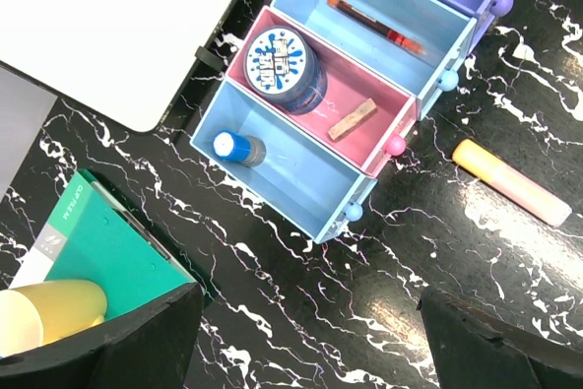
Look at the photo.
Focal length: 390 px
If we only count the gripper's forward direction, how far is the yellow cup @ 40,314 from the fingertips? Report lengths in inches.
4.5 in
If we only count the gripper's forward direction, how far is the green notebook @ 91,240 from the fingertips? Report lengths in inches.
9.1 in
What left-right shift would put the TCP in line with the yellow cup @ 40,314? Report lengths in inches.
11.4 in left
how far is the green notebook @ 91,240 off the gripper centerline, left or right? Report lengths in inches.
11.3 in left
